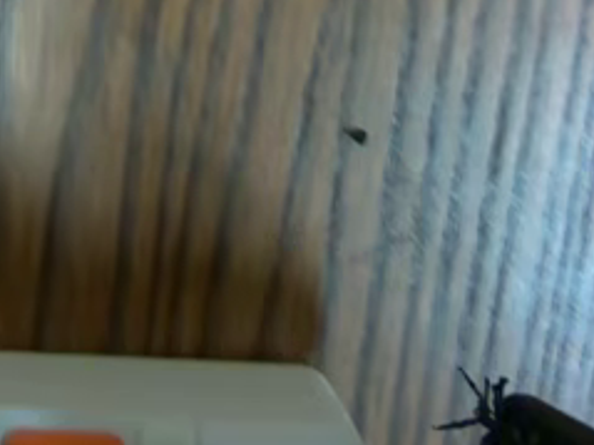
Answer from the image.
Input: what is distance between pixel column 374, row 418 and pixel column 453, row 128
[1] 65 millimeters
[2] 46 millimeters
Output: 2
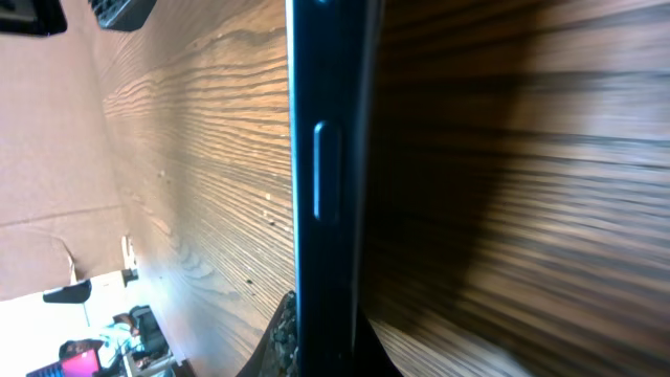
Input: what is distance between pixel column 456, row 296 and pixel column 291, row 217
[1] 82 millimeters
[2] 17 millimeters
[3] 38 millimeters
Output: 1
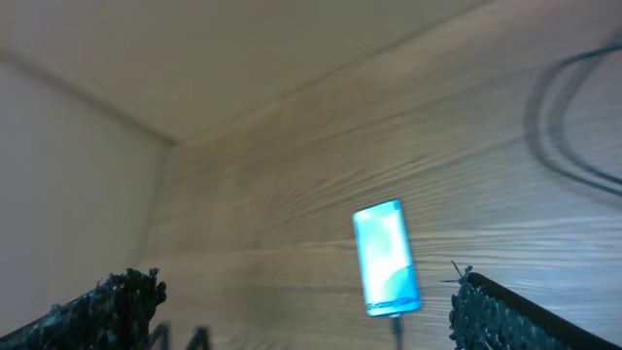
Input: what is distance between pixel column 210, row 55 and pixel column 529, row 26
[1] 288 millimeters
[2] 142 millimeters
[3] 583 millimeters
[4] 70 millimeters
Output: 3
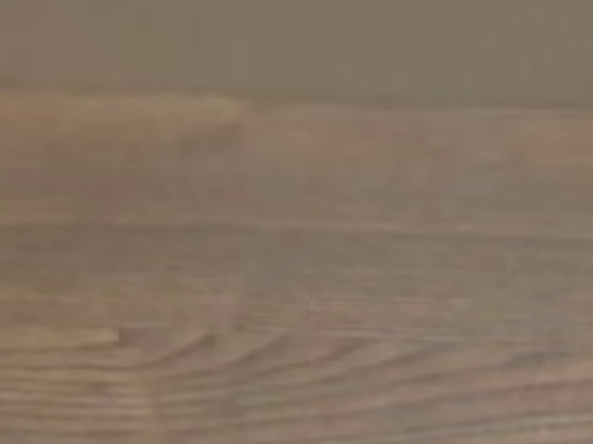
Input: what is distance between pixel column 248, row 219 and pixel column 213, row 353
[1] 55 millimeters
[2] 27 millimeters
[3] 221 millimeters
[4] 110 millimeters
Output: 4
